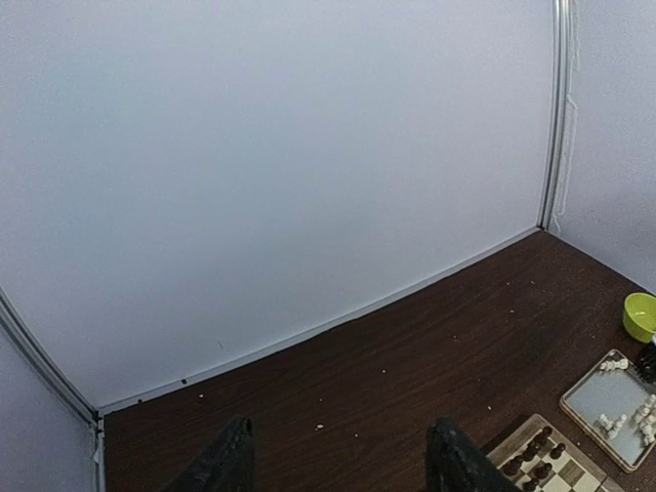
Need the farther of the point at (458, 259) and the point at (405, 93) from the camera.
point at (458, 259)

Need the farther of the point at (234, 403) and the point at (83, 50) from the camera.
point at (234, 403)

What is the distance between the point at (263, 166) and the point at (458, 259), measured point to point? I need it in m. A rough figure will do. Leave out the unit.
0.50

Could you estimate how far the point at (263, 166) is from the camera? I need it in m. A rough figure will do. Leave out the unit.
0.48

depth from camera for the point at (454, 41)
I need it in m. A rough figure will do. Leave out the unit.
0.51

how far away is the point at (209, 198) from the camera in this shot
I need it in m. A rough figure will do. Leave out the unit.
0.46

